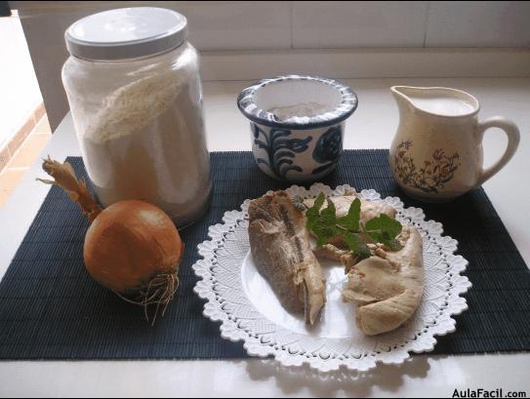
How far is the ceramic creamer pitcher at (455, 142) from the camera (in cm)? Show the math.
Edge pixels: (391, 142), (519, 142)
Actual size ≈ 16.4 cm
Size in the image = 519 − 391 = 128 px
Focal length ≈ 480 px
Depth = focal length × actual size / size in the image = 480 × 16.4 / 128 = 61.5 cm
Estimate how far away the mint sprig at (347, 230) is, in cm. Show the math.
Edge pixels: (305, 214), (399, 241)
Actual size ≈ 10.9 cm
Size in the image = √((399 − 305)² + (241 − 214)²) = 98 px
Depth = focal length × actual size / size in the image = 480 × 10.9 / 98 = 53.4 cm
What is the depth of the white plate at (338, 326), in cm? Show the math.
Edge pixels: (194, 286), (471, 286)
Actual size ≈ 28.1 cm
Size in the image = 471 − 194 = 277 px
Depth = focal length × actual size / size in the image = 480 × 28.1 / 277 = 48.7 cm
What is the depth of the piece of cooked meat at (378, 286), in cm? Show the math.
Edge pixels: (404, 224), (404, 324)
Actual size ≈ 9.9 cm
Size in the image = 324 − 224 = 100 px
Depth = focal length × actual size / size in the image = 480 × 9.9 / 100 = 47.5 cm
